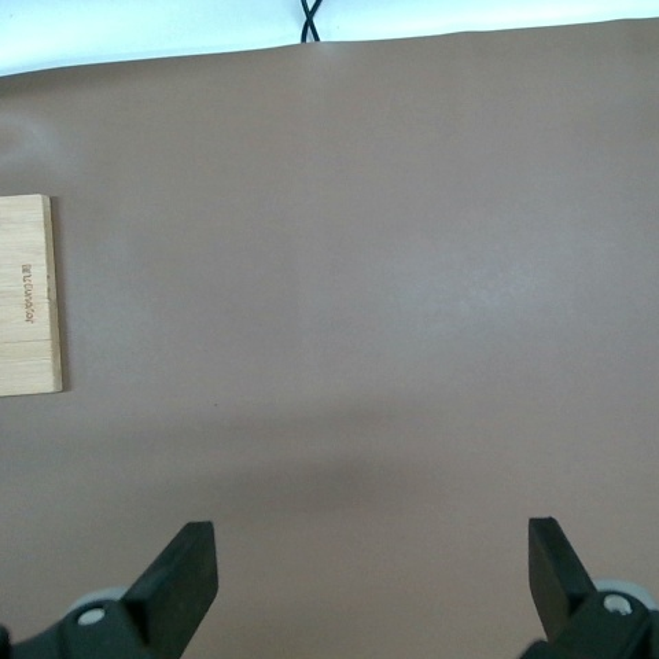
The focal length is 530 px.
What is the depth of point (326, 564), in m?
0.639
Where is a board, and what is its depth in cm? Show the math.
Location: (14, 356)
Endpoints: (14, 197), (14, 394)
Apparent span = 394 - 197 = 197 px
Real span ≈ 23.6 cm
Depth = focal length · real span / apparent span = 530 · 23.6 / 197 = 63.5 cm
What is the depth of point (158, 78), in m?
0.642
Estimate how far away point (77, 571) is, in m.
0.639
